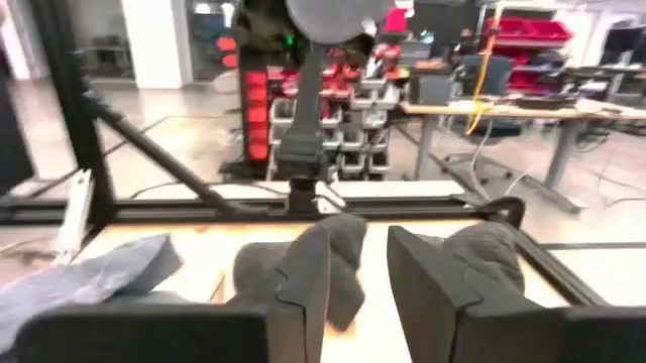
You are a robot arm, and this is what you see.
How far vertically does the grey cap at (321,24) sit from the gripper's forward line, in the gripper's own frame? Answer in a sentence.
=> To line the gripper up with the grey cap at (321,24) in its own frame, it must move 87 mm up.
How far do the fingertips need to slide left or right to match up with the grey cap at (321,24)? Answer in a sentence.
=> Laterally, the grey cap at (321,24) lies away from the gripper tips by 15 mm to the left.
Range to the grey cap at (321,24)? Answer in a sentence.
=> The camera sees the grey cap at (321,24) at a depth of 282 mm.
